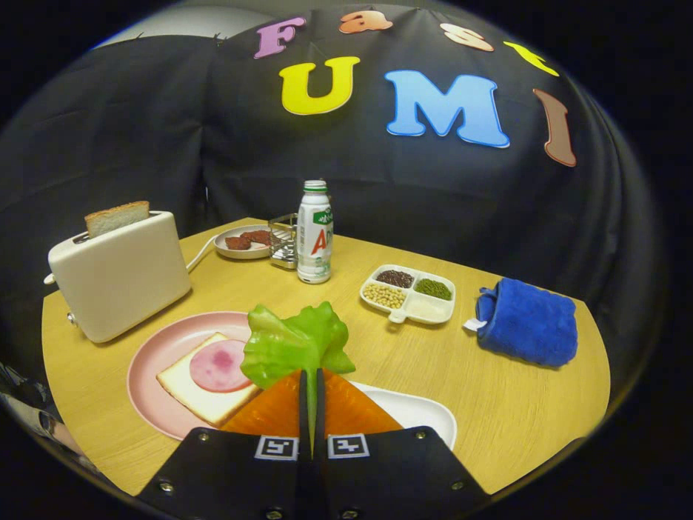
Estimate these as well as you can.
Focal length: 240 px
Which way, right or left, should you tell someone standing in front of the camera and facing it to turn so the pink plate at pixel [159, 352] is straight ahead?
A. right
B. left
A. right
Suppose the picture is spun 180°: on which side of the bottle at pixel [315, 233] does the bread slice at pixel [116, 218] land, right or left?
A. right
B. left
A. right
If the bread slice at pixel [116, 218] and the leafy greens were packed in a box in reverse order from how the photo shows them, which side would the leafy greens be on, right or left?
A. right
B. left
B. left
A horizontal line sweeps up the photo from the bottom edge. Which of the bottle at pixel [315, 233] or the leafy greens does it touch first?
A. the bottle
B. the leafy greens
B. the leafy greens
